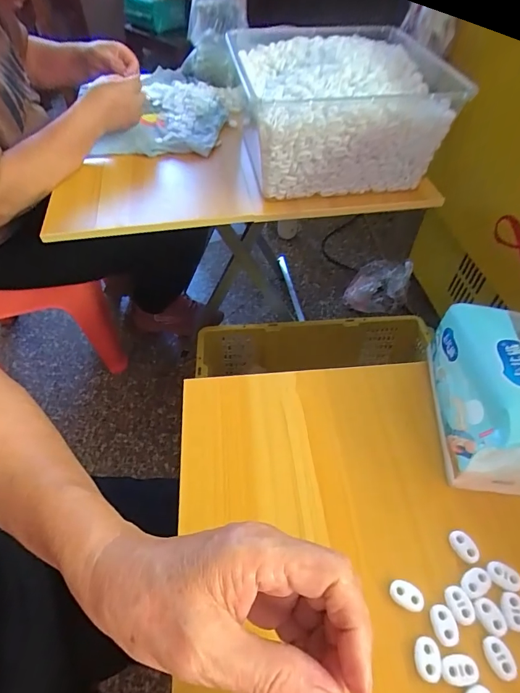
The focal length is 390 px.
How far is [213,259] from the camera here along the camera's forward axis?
52.26 inches

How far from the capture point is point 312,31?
62.5 centimetres

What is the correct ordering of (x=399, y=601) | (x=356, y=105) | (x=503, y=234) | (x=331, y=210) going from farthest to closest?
(x=503, y=234), (x=331, y=210), (x=356, y=105), (x=399, y=601)

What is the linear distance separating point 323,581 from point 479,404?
20.3 centimetres

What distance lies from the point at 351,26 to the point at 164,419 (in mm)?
864

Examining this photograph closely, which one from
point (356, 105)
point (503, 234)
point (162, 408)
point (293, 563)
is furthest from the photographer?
point (162, 408)

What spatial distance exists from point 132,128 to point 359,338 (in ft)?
1.915

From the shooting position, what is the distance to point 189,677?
0.520 ft

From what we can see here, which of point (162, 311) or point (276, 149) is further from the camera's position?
point (162, 311)

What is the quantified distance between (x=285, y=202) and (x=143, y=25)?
1628 millimetres

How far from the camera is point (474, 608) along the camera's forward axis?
265 mm

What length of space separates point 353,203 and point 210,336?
0.382 metres

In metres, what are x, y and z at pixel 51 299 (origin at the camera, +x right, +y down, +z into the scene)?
(-0.423, -0.095, 0.790)

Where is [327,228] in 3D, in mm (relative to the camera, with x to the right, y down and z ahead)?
(228, -401, 1325)

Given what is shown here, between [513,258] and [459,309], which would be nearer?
[459,309]

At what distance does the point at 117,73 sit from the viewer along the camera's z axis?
67.3cm

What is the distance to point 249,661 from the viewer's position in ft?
0.530

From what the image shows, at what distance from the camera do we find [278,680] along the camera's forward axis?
159 mm

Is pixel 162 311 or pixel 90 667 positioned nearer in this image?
pixel 90 667

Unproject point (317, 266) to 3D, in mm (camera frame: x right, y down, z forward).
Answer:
(184, -255, 1239)

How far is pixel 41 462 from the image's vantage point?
250 millimetres

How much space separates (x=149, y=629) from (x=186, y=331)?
0.925 meters

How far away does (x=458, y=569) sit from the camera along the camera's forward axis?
0.280 metres
